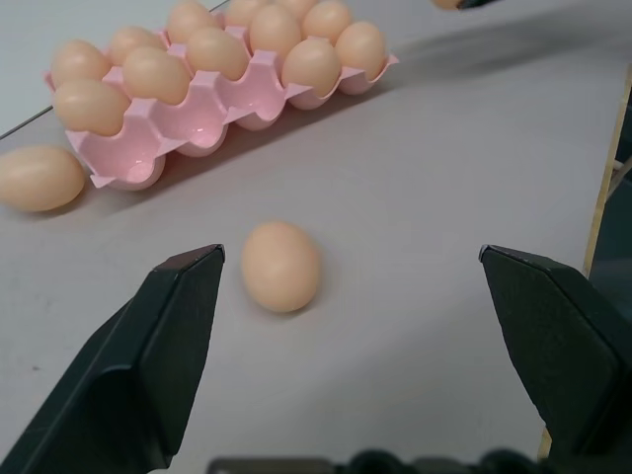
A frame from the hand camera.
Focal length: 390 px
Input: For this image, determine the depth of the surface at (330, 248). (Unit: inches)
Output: 8.8 in
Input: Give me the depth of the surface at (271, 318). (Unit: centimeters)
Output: 19.8 cm
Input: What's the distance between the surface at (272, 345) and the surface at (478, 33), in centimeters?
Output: 35.4 cm
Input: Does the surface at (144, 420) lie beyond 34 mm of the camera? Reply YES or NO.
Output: YES
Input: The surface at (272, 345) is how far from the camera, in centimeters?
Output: 18.9 cm
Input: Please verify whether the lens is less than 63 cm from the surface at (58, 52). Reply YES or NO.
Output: YES
